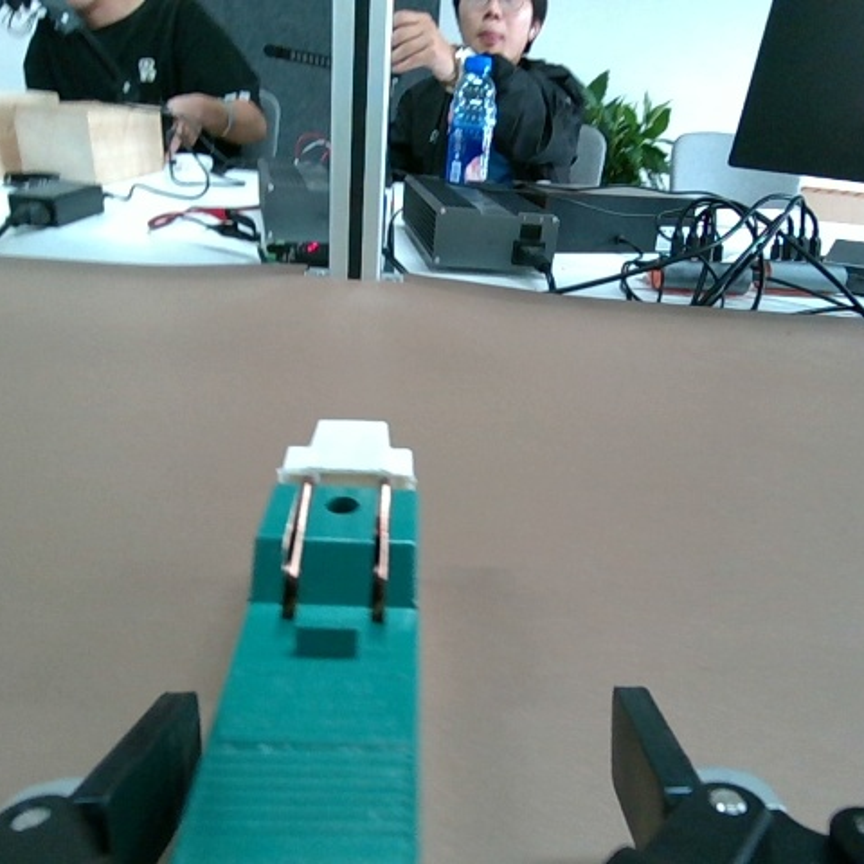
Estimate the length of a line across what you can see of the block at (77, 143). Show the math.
Physical size ~ 20.5 cm
Edge pixels: (20, 143), (162, 143)
Apparent size = 162 - 20 = 142 px
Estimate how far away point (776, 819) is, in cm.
10.1
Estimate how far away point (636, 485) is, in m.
0.307
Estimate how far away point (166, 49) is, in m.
1.644
